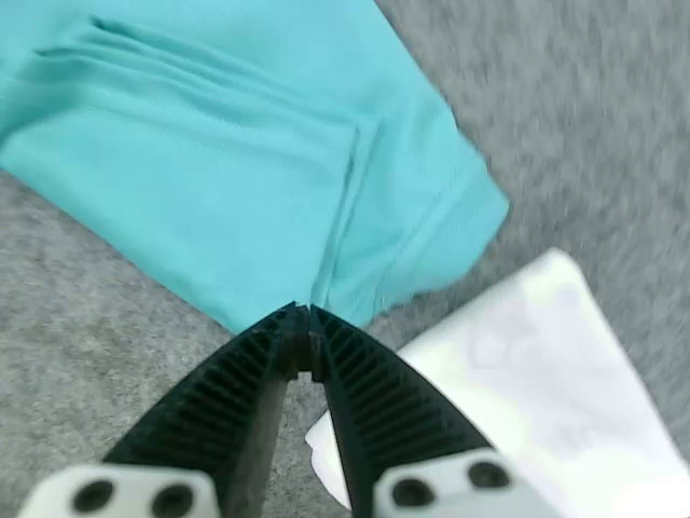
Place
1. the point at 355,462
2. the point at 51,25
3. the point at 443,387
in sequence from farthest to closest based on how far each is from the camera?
the point at 443,387, the point at 51,25, the point at 355,462

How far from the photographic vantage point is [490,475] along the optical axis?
78mm

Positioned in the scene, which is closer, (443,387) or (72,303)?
(72,303)

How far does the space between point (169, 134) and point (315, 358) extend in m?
0.10

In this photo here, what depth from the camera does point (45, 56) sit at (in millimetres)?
163

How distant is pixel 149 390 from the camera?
204 mm

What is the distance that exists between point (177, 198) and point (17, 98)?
61mm

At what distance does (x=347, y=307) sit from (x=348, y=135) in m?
0.07

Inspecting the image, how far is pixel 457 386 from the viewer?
214mm

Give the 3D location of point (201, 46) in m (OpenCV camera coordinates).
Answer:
(-0.048, -0.071, 0.170)

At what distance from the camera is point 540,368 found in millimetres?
220

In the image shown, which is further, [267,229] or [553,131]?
[553,131]

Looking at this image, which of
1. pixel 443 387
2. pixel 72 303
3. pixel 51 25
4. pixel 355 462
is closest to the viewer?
pixel 355 462

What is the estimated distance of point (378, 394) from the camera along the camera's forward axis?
0.326 ft

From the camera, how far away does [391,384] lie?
0.334 feet

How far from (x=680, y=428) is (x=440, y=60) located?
0.24 m

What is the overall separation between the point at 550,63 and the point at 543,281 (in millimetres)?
89

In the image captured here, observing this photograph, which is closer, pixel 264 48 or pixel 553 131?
pixel 264 48

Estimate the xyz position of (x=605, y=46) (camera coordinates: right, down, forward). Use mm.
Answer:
(108, -83, 199)

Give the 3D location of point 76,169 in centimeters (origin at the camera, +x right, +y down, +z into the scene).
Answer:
(-9.2, -2.9, 17.3)

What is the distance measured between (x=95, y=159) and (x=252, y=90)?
6.0 cm

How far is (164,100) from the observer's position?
0.565ft

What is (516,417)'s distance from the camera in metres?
0.23
